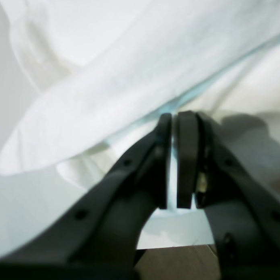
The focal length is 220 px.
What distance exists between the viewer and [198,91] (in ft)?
0.354

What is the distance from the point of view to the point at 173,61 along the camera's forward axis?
0.104 meters

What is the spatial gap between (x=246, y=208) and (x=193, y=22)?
80mm

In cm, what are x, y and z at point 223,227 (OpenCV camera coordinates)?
(3.1, 3.3, 7.7)

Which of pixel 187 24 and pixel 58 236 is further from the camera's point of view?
pixel 187 24

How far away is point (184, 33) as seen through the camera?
9.7 centimetres

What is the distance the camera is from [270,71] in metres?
0.090

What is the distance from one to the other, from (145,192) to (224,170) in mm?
31

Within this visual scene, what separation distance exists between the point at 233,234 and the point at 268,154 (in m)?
0.056

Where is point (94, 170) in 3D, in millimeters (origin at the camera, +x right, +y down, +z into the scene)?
(-31, 22, 168)

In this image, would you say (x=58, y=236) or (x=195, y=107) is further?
(x=195, y=107)

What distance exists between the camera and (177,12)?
0.098 meters

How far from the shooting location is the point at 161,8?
10.2 cm

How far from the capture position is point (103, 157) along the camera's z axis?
0.160 meters

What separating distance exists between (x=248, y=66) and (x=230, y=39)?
1.4 centimetres

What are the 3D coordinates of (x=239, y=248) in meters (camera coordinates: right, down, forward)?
(0.032, 0.035, 0.065)

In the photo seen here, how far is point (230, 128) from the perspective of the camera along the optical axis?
106 mm

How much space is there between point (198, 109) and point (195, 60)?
2.4cm

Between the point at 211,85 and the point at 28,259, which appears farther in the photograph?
the point at 211,85

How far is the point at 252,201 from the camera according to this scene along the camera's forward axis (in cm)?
6.1
